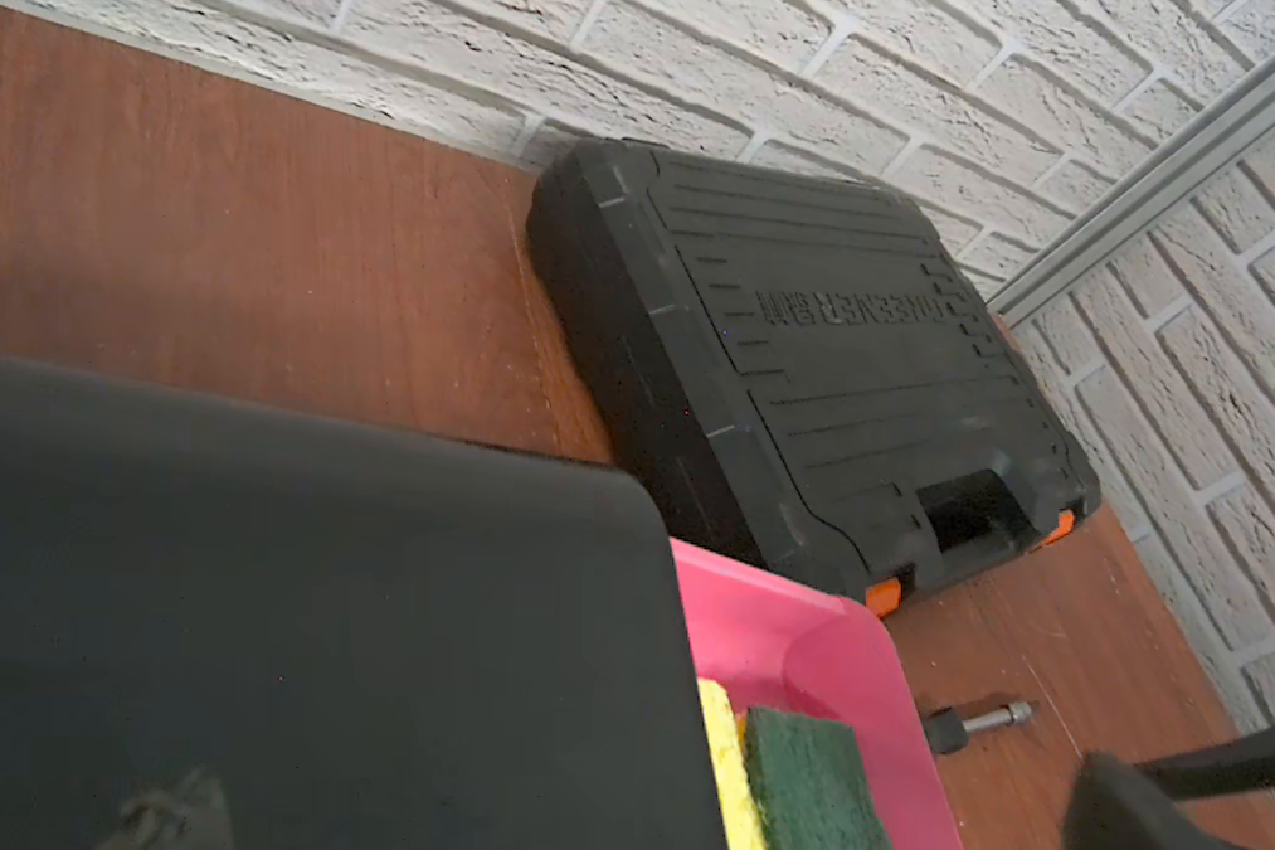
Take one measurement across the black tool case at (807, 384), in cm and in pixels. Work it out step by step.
Real span: about 26.7 cm
Edges: (660, 148), (934, 588)
Apparent span = sqrt((934 - 660)^2 + (588 - 148)^2) = 518 px
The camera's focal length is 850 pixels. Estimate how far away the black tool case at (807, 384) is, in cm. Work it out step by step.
Depth = focal length * real span / apparent span = 850 * 26.7 / 518 = 43.8 cm
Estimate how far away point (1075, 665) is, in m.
0.596
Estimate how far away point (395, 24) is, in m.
0.484
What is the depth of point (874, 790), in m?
0.286
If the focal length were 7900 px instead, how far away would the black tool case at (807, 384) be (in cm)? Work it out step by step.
Depth = focal length * real span / apparent span = 7900 * 26.7 / 518 = 407.2 cm
